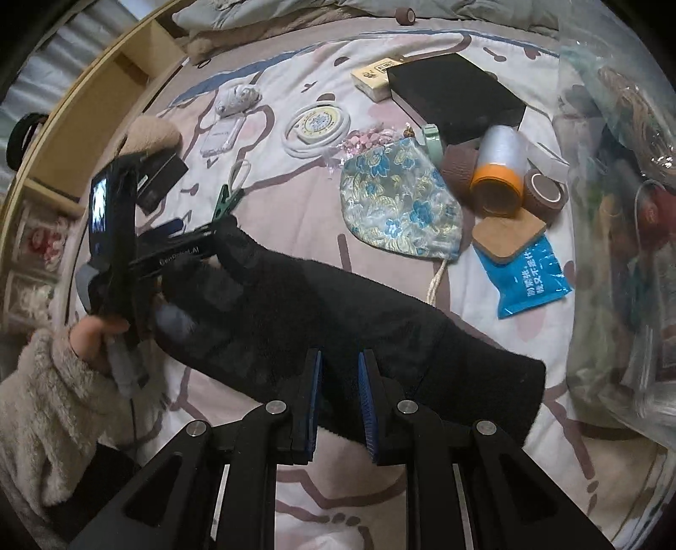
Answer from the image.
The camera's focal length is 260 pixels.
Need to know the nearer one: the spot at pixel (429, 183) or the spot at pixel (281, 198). the spot at pixel (429, 183)
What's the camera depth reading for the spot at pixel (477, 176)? roughly 157 millimeters
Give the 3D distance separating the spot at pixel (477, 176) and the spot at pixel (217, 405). roughly 288 millimeters
